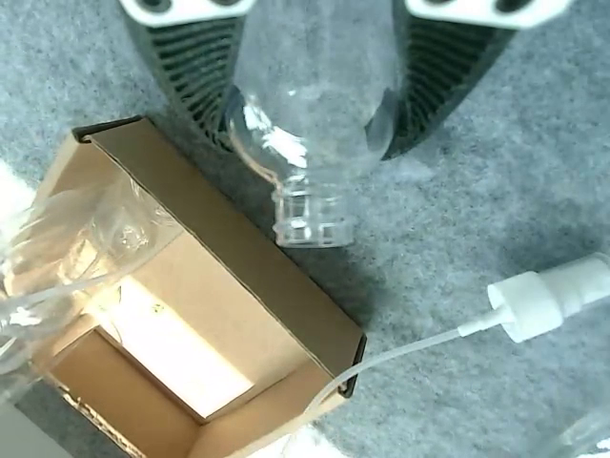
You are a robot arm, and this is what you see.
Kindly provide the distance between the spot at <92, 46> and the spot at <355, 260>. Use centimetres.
15.2
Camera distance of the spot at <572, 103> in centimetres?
14.4
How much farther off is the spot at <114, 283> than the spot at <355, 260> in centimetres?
5.1
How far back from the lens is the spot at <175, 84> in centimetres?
9.6
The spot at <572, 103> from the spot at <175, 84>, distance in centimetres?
12.9
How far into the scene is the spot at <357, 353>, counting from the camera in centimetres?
19.6
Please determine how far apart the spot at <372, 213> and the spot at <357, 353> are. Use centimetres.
6.5
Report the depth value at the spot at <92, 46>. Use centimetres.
19.2
